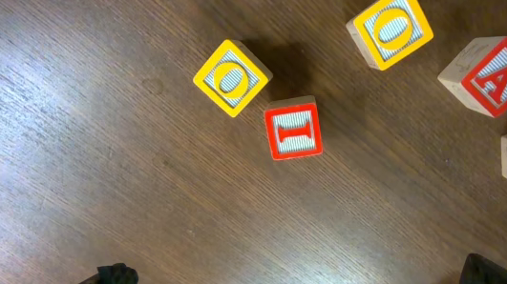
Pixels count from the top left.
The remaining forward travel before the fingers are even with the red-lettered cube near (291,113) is 9.7 centimeters.
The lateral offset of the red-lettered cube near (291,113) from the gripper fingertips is 0.2 centimeters to the right.
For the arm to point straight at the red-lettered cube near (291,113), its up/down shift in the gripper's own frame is 2.5 centimeters up.
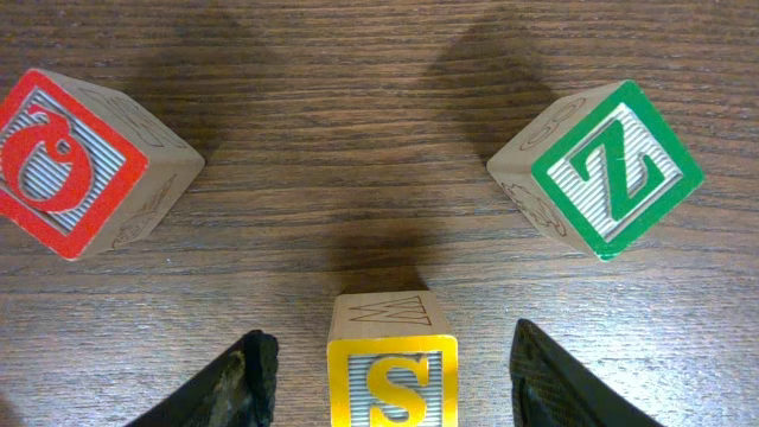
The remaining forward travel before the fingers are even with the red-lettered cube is 0.7 centimeters.
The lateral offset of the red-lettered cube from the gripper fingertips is 5.9 centimeters to the left.
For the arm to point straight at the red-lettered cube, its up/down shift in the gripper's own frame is 4.5 centimeters up.
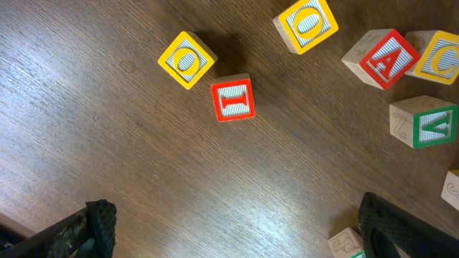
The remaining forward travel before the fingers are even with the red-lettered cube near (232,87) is 9.7 centimeters.
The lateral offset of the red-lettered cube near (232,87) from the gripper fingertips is 0.2 centimeters to the right.
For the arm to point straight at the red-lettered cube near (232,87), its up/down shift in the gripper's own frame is 2.5 centimeters up.
